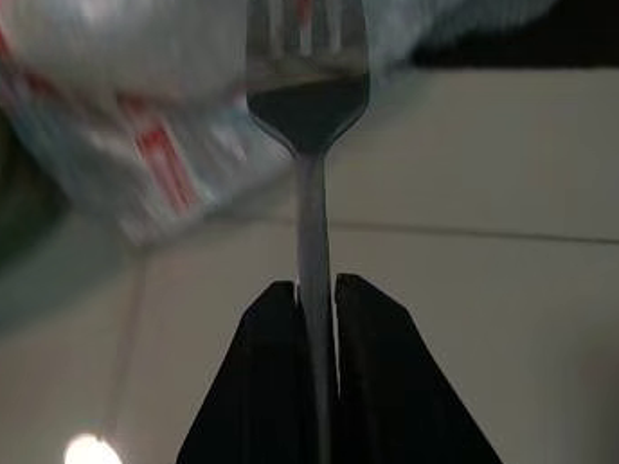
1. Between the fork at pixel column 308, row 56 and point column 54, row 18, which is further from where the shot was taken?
point column 54, row 18
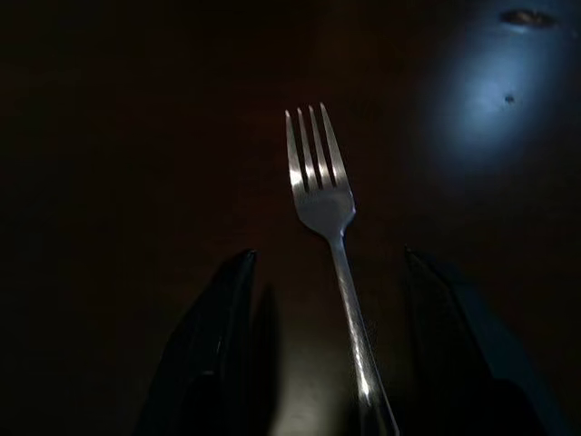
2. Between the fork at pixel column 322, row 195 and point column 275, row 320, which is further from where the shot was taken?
the fork at pixel column 322, row 195
